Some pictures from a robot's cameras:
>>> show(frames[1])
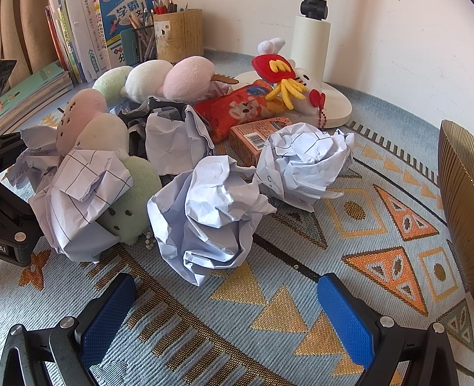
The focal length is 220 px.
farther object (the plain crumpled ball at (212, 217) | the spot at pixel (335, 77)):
spot at pixel (335, 77)
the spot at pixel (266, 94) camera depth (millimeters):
190
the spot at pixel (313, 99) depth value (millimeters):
177
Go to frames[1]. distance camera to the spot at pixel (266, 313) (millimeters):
101
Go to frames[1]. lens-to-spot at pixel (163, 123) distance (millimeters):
129
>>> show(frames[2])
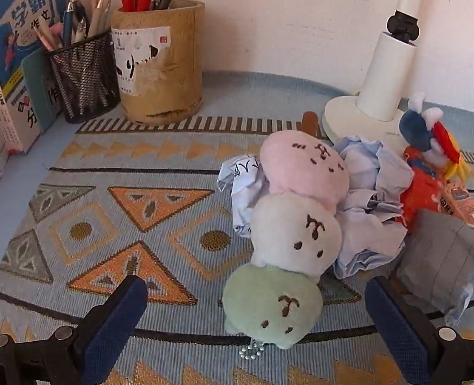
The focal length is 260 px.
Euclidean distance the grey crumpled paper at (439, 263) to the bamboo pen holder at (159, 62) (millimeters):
267
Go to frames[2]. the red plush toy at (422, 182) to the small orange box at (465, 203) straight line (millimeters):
66
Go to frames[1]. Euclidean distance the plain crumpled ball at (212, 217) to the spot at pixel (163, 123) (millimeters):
81
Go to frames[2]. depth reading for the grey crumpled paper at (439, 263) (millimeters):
120
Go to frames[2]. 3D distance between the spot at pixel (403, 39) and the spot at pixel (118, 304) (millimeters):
323
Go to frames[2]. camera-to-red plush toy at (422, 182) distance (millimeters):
176
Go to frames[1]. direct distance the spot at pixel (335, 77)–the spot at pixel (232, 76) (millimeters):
167
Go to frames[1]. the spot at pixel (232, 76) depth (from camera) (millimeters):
316
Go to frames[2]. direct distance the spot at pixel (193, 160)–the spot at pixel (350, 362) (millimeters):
192
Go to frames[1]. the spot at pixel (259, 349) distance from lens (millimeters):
88
